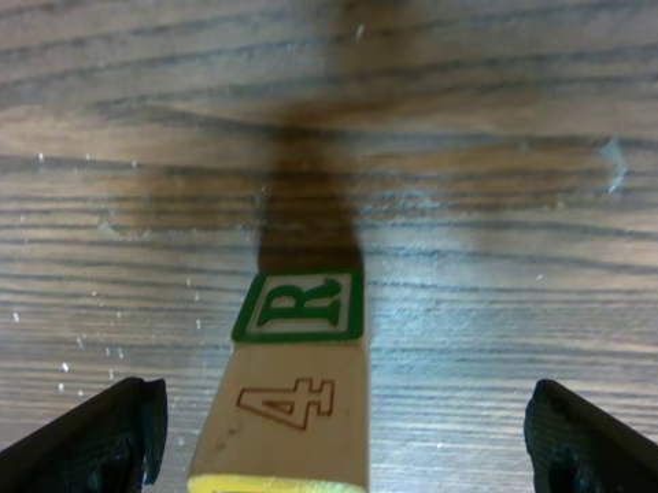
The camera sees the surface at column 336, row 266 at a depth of 4.8 in.
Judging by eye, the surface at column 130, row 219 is 4.7 in from the camera.
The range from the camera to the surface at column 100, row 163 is 4.4 in.
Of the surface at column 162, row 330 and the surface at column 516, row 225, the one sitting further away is the surface at column 162, row 330.
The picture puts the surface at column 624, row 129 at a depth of 3.8 in.
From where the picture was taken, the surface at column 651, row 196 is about 4.1 in away.
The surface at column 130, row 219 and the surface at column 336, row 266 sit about 2.2 in from each other.
